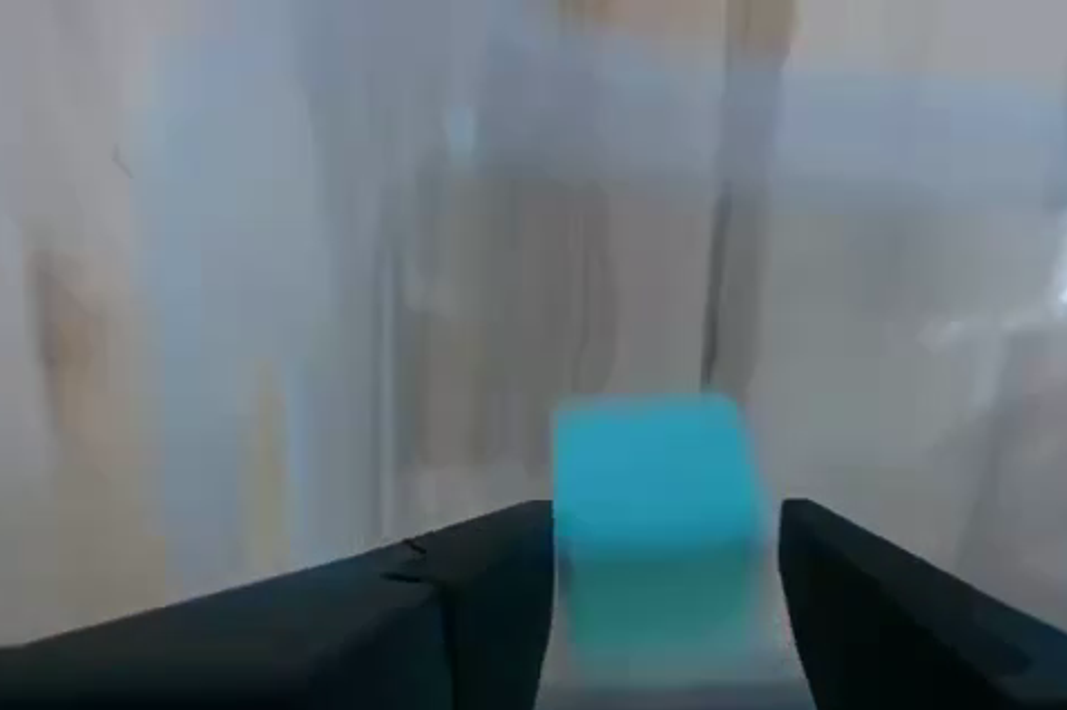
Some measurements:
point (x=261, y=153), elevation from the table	0 mm
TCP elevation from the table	66 mm
